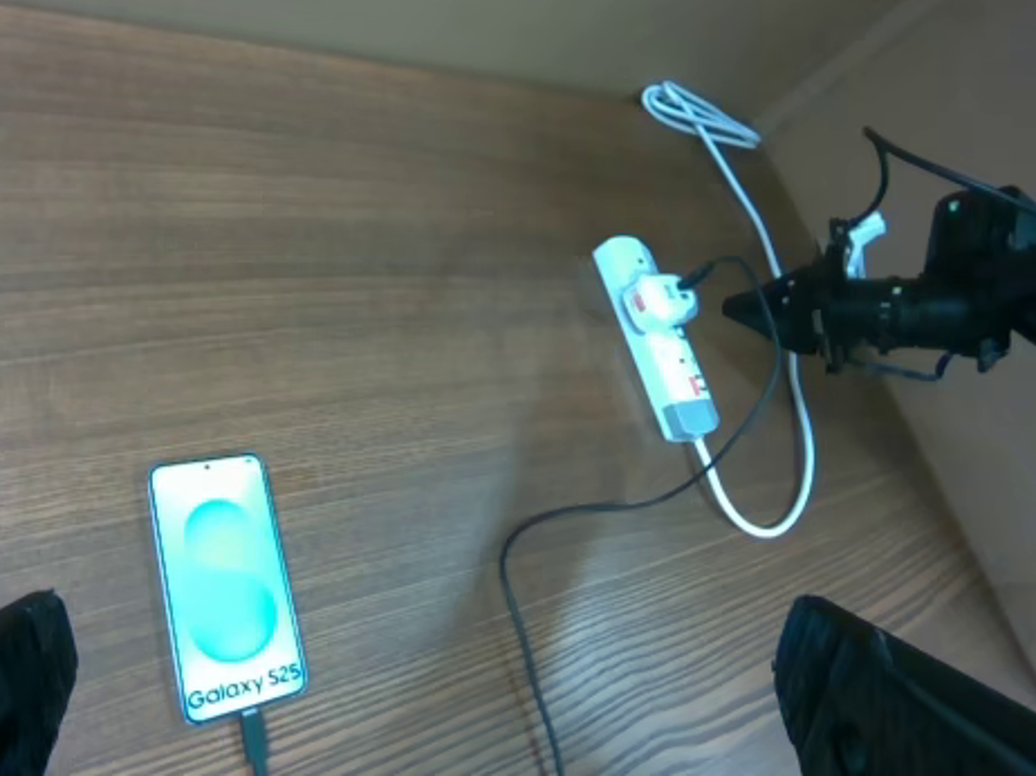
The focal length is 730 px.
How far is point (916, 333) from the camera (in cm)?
55.5
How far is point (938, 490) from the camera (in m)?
0.853
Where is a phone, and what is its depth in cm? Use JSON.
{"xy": [238, 653], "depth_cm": 41.0}
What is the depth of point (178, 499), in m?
0.428
